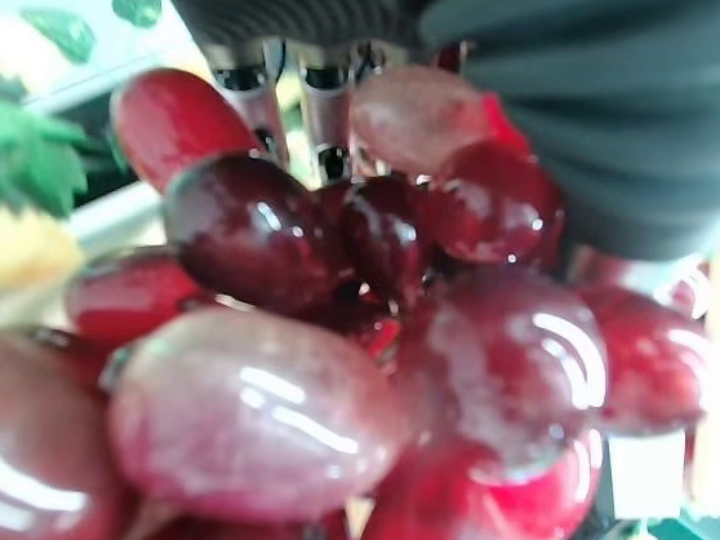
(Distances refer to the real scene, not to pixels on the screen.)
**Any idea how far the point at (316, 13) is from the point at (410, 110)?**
roughly 2.6 cm

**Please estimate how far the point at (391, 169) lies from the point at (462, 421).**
About 6.1 cm.

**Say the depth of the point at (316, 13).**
About 7.2 cm.

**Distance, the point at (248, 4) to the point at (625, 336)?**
It comes to 8.5 cm.

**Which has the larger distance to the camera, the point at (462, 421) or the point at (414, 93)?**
I'd go with the point at (414, 93).

